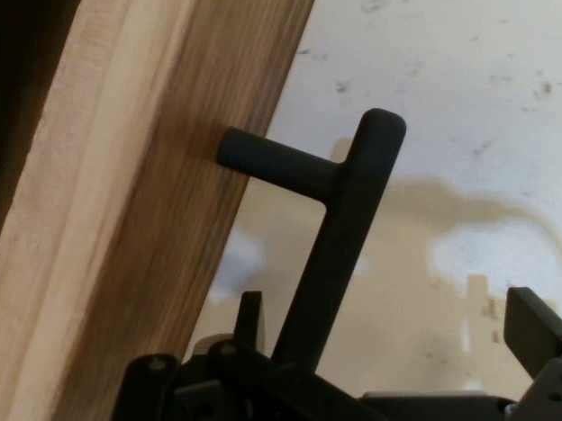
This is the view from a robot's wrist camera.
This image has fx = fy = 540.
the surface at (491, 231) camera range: 0.230 m.
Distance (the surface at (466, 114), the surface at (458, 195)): 0.035 m.
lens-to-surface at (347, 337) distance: 0.239 m.
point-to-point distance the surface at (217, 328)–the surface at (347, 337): 0.059 m.
